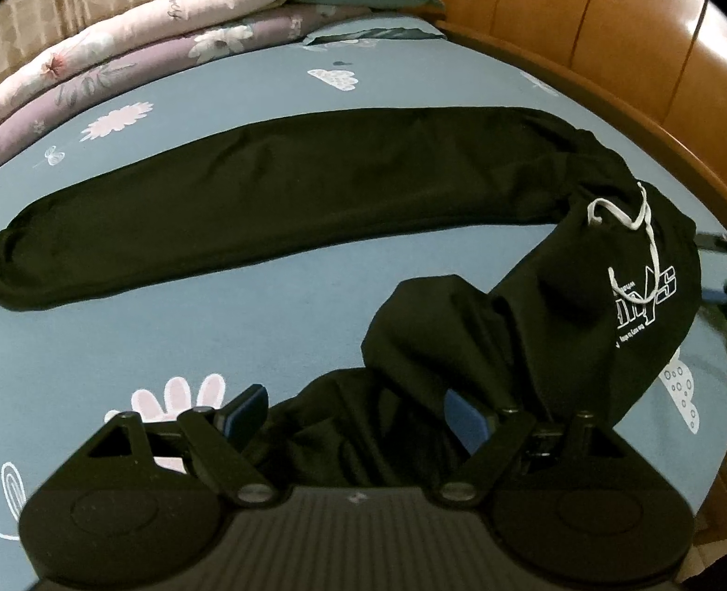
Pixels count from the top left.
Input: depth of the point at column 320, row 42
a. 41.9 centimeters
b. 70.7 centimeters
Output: b
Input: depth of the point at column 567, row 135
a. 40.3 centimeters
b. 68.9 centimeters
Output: a
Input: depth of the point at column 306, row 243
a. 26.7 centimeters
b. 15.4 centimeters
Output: a
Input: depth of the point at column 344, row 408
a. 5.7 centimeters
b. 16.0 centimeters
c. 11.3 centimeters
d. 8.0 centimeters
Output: b
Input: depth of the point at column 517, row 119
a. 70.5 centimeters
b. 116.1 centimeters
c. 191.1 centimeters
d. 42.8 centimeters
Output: d
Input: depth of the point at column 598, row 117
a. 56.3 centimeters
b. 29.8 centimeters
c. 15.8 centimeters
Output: a
